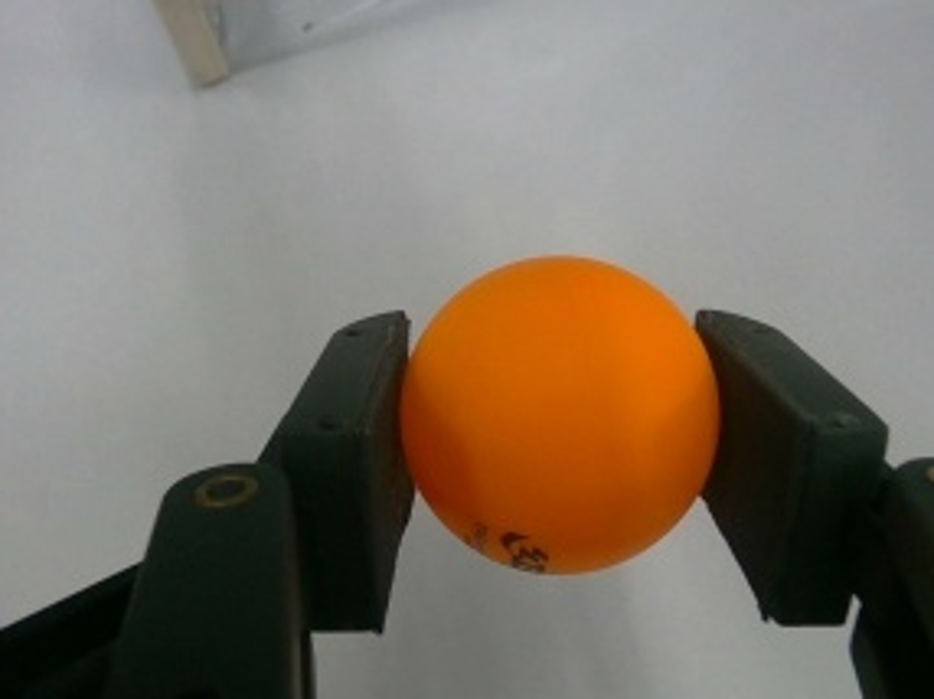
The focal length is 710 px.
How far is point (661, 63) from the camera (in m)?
0.186
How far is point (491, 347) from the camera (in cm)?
9.1
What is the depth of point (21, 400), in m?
0.189
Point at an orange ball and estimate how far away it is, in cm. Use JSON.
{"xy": [556, 387], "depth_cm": 8.8}
